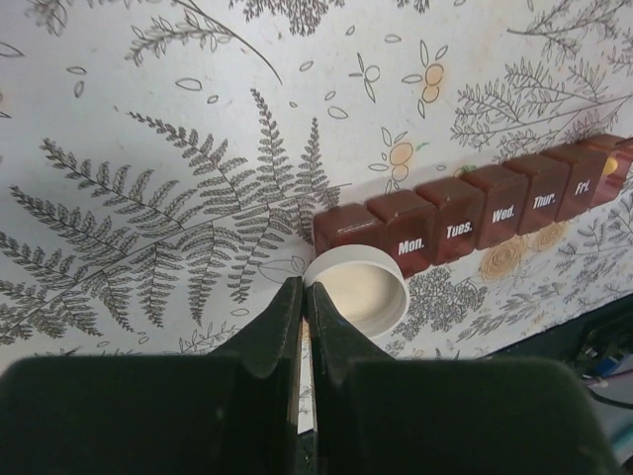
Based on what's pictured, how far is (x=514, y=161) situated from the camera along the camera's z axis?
0.688 feet

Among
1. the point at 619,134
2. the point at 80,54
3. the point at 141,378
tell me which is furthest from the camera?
the point at 619,134

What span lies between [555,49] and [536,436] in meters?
0.218

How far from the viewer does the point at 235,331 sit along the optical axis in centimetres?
19.9

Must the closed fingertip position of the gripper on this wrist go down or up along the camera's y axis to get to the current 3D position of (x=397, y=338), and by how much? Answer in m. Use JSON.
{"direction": "down", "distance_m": 0.048}

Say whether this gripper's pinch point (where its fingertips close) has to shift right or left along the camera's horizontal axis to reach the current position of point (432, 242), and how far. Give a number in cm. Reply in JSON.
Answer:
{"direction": "right", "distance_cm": 6.2}

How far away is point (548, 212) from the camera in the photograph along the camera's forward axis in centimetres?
21.6

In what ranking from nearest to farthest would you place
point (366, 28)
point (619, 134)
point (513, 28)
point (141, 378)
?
1. point (141, 378)
2. point (366, 28)
3. point (513, 28)
4. point (619, 134)

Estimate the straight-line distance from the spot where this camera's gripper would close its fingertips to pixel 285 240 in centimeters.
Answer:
3.9

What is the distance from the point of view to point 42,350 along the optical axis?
0.162 m

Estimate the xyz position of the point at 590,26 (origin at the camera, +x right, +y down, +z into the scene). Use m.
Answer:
(0.139, -0.106, 0.189)

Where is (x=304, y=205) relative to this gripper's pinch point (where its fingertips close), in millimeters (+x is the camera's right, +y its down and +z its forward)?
(-1, -34, 27)

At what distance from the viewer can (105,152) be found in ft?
0.438

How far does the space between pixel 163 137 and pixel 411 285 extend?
0.165m

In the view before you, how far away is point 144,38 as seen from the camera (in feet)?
0.397

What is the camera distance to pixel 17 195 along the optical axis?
0.424 feet

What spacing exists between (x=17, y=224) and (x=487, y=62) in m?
0.203

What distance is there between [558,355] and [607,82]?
0.949 ft

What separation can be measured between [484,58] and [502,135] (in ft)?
0.149

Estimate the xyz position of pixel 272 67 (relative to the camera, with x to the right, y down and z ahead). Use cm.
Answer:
(-1.3, -6.3, 14.1)

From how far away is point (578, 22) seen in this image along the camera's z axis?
18.5 cm

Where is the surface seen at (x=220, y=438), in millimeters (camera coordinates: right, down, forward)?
(-7, 16, 30)

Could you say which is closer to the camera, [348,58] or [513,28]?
[348,58]

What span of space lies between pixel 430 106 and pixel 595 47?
0.102 metres

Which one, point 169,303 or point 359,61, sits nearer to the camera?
point 359,61

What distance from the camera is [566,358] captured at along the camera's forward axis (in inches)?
16.02

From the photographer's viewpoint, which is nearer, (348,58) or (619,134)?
(348,58)
